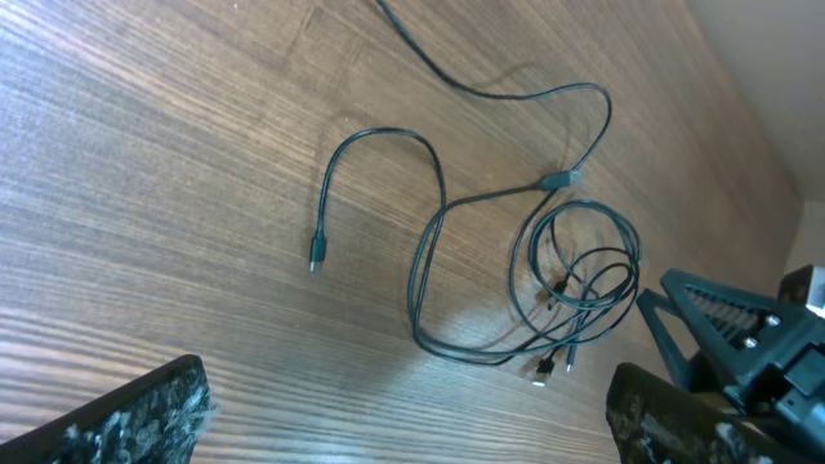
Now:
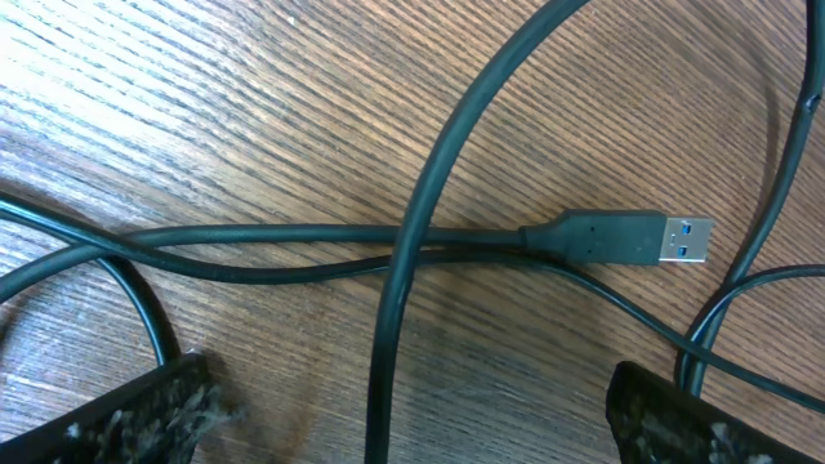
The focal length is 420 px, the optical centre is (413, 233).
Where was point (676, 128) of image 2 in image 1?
[472, 148]
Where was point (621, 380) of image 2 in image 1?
on the gripper
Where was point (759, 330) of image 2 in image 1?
[510, 225]
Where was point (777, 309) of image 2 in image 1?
[516, 216]
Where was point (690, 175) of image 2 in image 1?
[478, 165]
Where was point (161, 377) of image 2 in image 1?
on the gripper
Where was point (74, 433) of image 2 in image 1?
on the gripper
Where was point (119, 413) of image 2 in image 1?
on the gripper
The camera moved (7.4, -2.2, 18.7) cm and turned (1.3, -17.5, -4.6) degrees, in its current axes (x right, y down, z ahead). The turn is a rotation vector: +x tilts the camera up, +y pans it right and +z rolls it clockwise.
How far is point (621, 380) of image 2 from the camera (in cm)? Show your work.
Same point in image 1: it moves with the camera, so can't triangulate
Depth: about 9.1 cm
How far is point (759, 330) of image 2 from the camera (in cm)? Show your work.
Same point in image 1: (510, 225)
Lens distortion: small
With the camera's turn undone = (510, 225) rotated by (-1.3, 17.5, 4.6) degrees = (660, 249)
Parallax in x = 660 - 759 = -99 px
Pixels from centre = 660 - 413 = 247 px
Depth = (focal length * move right - pixels from centre * move ahead) / parallax = (420 * 7.4 - 247 * 18.7) / (-99) = (3108 - 4618.9) / (-99) = -1510.9 / (-99) = 15.3 cm
